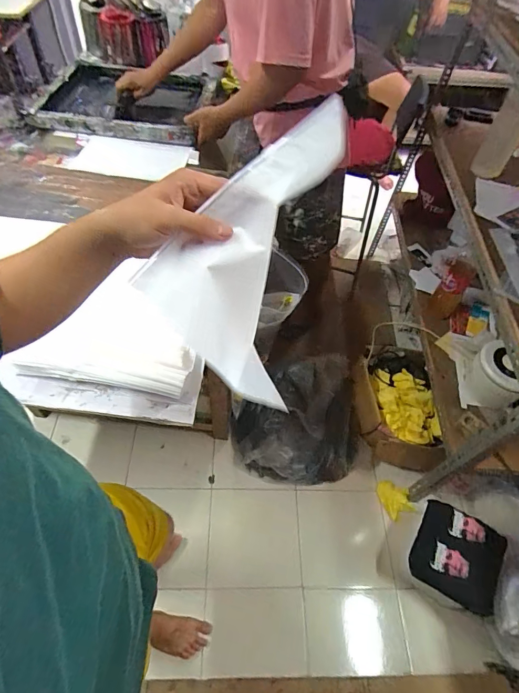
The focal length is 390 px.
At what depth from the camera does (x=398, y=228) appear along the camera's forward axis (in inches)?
66.50

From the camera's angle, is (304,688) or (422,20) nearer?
(304,688)

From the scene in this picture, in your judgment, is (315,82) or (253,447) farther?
(253,447)

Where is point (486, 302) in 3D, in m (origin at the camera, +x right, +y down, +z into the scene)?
(0.770, -0.149, 1.328)

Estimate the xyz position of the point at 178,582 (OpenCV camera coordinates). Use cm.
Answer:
(-24.1, 70.5, 116.8)

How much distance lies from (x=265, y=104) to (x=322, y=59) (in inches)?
7.90

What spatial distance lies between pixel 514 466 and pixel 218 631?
0.937 meters

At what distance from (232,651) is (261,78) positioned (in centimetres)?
153.4

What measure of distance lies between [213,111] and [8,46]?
185.0 centimetres

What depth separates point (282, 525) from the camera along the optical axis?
1295mm

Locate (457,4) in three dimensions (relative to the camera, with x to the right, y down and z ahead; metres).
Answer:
(0.966, -1.667, 1.911)

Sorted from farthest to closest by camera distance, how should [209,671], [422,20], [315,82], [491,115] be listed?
[422,20] > [491,115] > [209,671] > [315,82]

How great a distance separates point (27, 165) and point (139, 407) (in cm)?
79.3

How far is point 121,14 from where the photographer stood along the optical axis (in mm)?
1367

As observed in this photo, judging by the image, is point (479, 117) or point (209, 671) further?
point (479, 117)

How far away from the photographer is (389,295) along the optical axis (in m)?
1.915

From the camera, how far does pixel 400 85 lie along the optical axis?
7.296 ft

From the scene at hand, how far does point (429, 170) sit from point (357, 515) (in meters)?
1.238

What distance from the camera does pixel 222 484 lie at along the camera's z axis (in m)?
1.348

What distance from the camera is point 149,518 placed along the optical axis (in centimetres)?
69.2

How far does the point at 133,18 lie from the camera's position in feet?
4.505

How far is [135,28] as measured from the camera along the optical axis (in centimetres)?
138.4

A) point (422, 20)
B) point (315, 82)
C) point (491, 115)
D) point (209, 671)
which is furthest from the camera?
point (422, 20)
